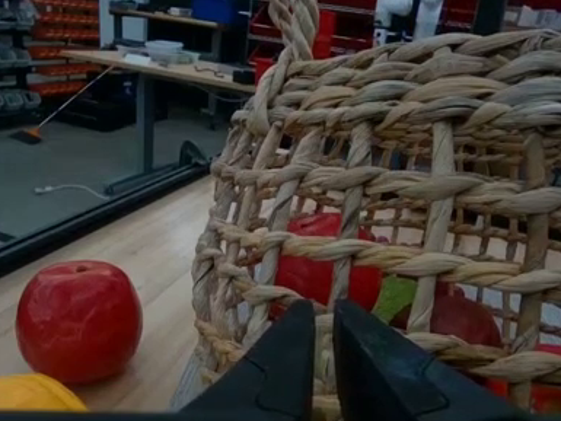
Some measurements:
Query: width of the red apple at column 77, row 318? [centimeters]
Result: 7.8
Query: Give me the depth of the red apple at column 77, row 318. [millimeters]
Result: 302
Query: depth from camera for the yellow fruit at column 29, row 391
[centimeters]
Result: 21.0
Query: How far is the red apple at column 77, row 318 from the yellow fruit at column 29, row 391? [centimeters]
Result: 9.5
